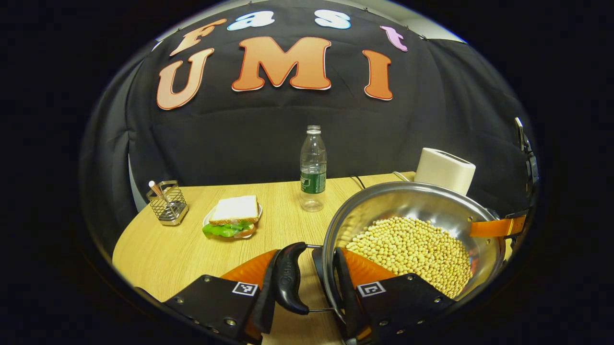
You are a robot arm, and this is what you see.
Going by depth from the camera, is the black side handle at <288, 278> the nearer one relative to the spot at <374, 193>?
yes
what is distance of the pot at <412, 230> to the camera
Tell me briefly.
Approximately 6.8 in.
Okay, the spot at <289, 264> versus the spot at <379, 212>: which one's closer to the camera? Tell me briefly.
The spot at <289, 264> is closer.
